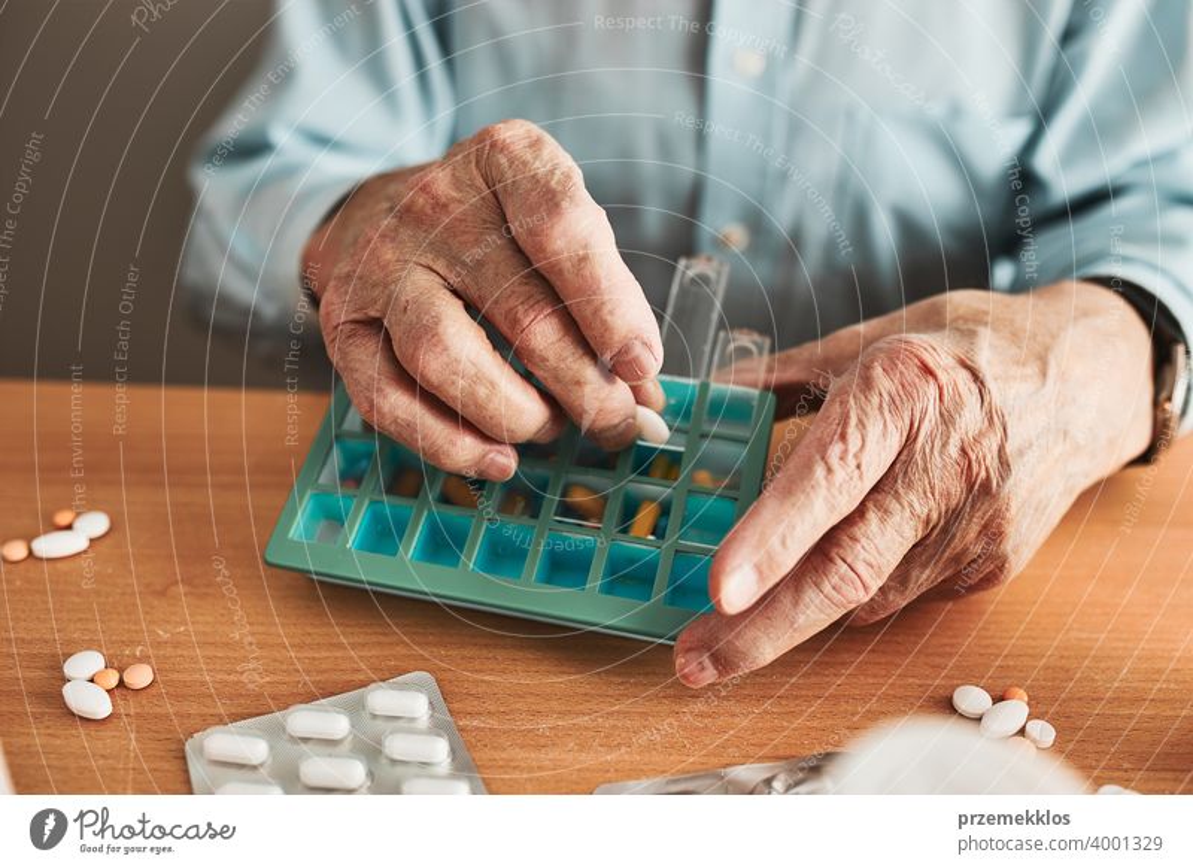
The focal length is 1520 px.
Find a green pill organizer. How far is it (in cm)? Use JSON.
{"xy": [534, 516], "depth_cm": 46.2}
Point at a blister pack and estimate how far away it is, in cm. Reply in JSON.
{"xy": [342, 747], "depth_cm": 41.7}
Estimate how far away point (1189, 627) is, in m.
0.466
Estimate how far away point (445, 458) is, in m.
0.463
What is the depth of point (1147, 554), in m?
0.492
